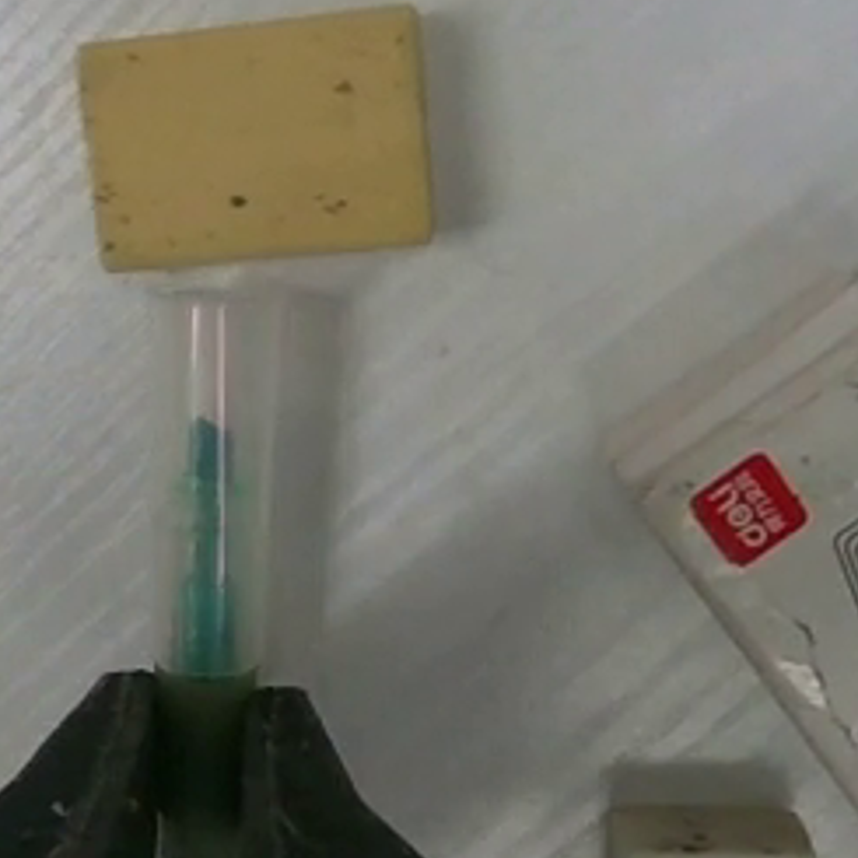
Give an estimate of the overall length of the beige eraser @ <243, 138>.
About 3.1 cm.
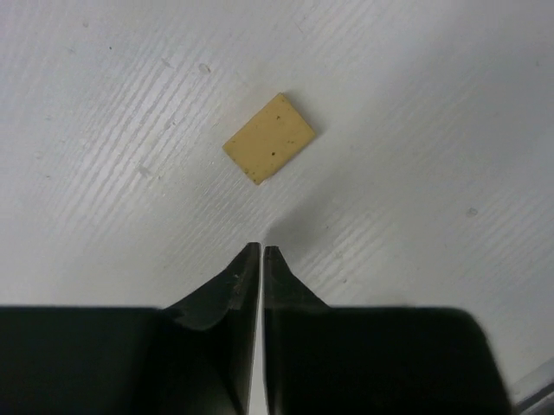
Give an estimate of the overall length of the small yellow-tan eraser block @ <275, 133>.
About 3.3 cm.
